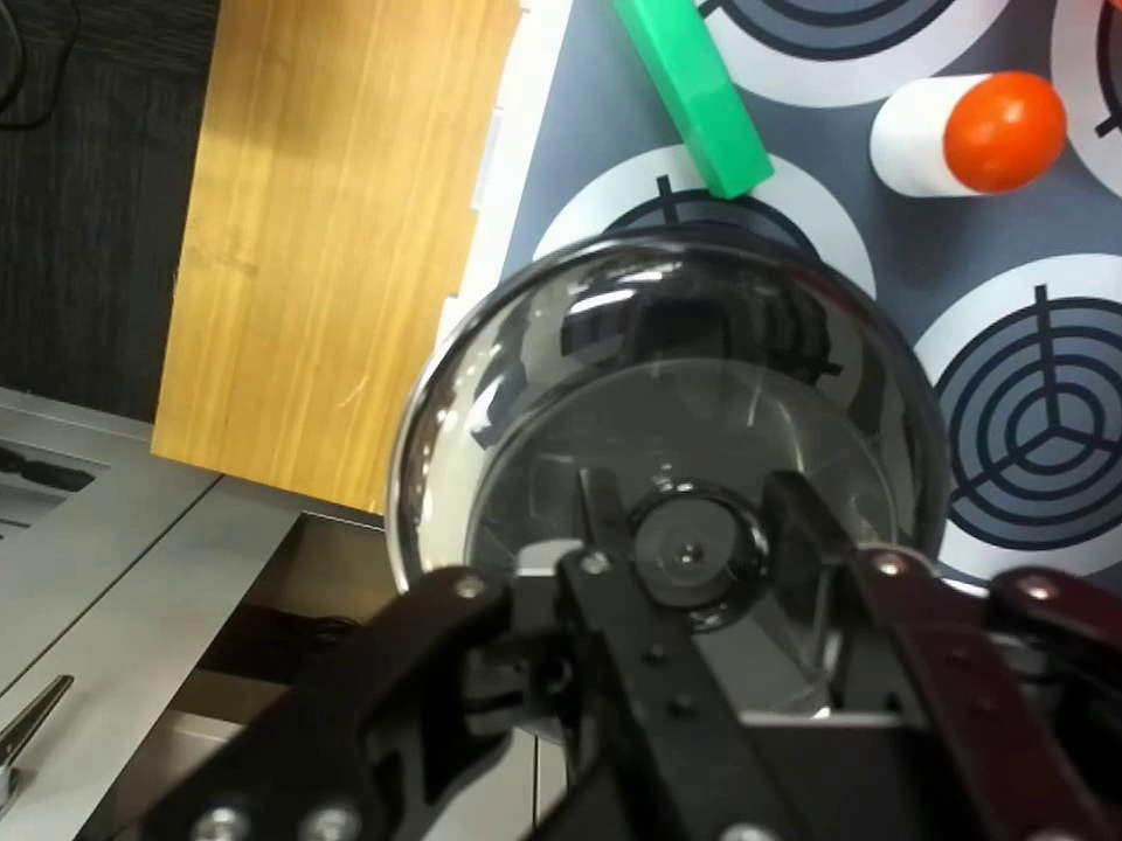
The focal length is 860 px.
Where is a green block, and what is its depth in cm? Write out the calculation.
Pixel: (652, 36)
Edges: (665, 104), (727, 73)
Size in pixels = √((727 - 665)² + (104 - 73)²) = 69 px
Real size ≈ 1.9 cm
Depth = focal length × real size / size in pixels = 860 × 1.9 / 69 = 23.7 cm
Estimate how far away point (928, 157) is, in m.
0.235
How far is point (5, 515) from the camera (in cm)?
103.1
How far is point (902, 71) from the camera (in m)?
0.261
